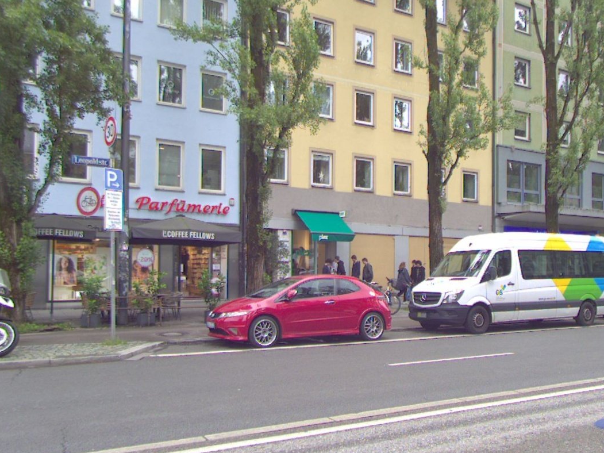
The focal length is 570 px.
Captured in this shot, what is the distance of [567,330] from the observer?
13.3 meters

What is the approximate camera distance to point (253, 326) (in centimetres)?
1126

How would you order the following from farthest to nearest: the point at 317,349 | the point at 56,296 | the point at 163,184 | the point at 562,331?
the point at 163,184 > the point at 56,296 > the point at 562,331 > the point at 317,349

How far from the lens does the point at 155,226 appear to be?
51.0ft

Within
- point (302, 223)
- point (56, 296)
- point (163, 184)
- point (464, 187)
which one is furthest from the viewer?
point (464, 187)

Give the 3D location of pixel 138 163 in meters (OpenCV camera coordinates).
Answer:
(-6.11, -2.24, 21.59)

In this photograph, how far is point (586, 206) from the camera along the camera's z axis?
3086cm

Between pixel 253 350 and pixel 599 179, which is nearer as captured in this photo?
pixel 253 350

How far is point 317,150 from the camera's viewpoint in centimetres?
2535

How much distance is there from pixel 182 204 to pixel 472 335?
13.2 meters

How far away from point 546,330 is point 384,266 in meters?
13.4

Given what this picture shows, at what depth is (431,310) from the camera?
45.5 ft

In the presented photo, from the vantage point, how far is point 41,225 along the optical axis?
49.3 feet

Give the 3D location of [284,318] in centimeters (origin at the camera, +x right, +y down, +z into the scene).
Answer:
(-35, 183, 1164)

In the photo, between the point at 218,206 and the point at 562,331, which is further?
the point at 218,206

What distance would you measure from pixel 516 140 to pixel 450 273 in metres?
19.7

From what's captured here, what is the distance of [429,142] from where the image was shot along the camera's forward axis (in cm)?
2066

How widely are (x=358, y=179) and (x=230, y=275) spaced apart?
786cm

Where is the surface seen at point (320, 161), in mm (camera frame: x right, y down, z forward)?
(908, -2857, 26181)

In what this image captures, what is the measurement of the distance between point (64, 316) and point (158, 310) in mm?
2760

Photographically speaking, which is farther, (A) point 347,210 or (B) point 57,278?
(A) point 347,210

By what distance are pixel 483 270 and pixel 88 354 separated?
9391mm

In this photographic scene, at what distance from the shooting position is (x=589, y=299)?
53.4 ft
